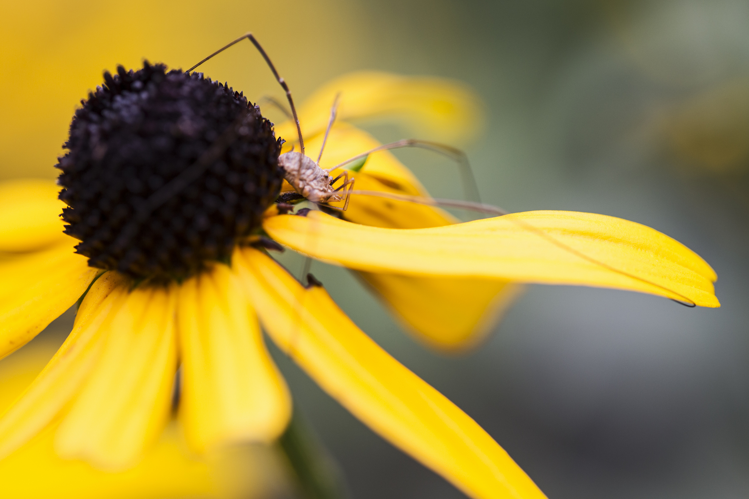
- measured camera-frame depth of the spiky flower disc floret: 5 centimetres
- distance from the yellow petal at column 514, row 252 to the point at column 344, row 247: 1 centimetre
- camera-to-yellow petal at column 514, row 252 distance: 4 centimetres
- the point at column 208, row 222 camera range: 5 centimetres
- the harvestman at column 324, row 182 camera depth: 6 centimetres
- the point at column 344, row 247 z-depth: 5 centimetres
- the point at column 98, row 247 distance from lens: 5 centimetres
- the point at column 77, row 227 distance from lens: 5 centimetres
